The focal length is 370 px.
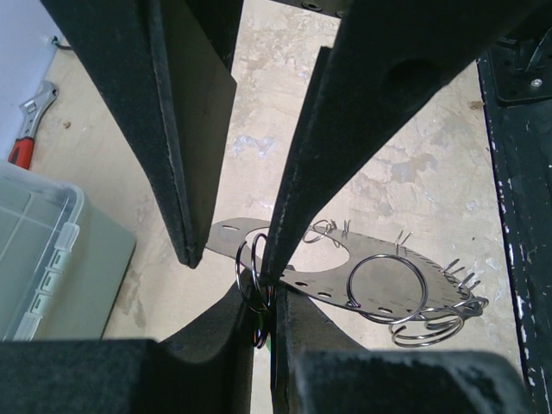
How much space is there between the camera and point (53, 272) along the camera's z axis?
0.335 metres

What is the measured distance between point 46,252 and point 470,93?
0.456 metres

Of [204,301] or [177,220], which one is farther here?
[204,301]

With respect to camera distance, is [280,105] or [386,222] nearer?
[386,222]

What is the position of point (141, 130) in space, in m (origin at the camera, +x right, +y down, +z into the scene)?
(-0.024, -0.014, 0.067)

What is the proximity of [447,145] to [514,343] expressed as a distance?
199 millimetres

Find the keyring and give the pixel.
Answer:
[368,297]

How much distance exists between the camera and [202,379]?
0.148 feet

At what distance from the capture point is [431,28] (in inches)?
1.73

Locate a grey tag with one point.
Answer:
(226, 237)

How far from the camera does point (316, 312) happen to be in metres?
0.096

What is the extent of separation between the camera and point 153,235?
1.504 feet

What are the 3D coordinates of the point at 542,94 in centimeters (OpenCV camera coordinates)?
(26.8, -11.3, 35.8)

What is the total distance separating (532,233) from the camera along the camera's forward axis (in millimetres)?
317

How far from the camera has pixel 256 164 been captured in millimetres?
452

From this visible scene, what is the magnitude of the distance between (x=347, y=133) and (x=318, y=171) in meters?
0.010

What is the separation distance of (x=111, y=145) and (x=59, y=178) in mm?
94

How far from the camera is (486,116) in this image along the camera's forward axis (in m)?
0.381

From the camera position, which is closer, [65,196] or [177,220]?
[177,220]
